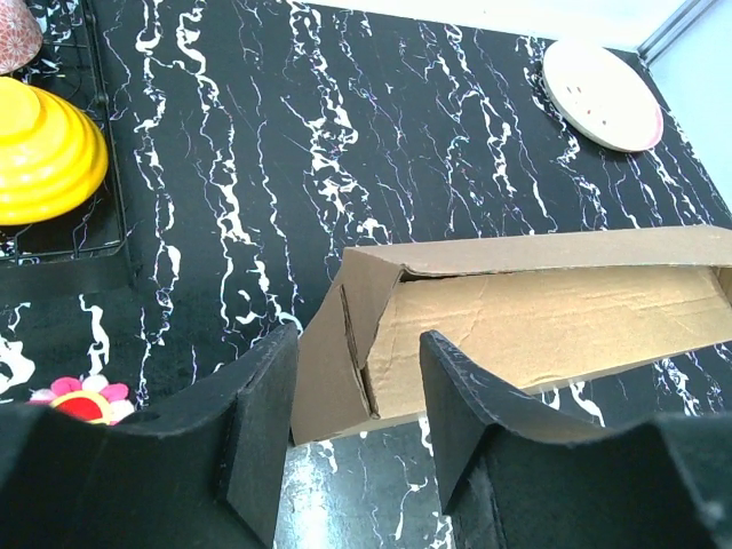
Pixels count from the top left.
the depth at the spot at pixel 117,275, in cm? Roughly is fine. Say it as you would aloud. -> thirty centimetres
Which object has the greater depth, the spot at pixel 605,88 or the spot at pixel 509,183? -> the spot at pixel 605,88
Range to the spot at pixel 404,491, in cm? Roughly is fine. Say it as you would aloud. -> thirty-five centimetres
Which object has the greater depth, the spot at pixel 263,280 or the spot at pixel 531,114? -> the spot at pixel 531,114
Work out how far the spot at pixel 263,280 is from the spot at pixel 206,347. Use cm. Roughly is fine. Say it as you would aloud. -> seven centimetres
Report the depth value at the spot at pixel 206,347. Use cm. Roughly is fine. Say it as you would aloud. -> thirty-four centimetres
Could you tell me how far apart the spot at pixel 605,88 and the spot at pixel 531,114 really are, in cm? Roughly is fine. Say it as you would aloud. -> seventeen centimetres
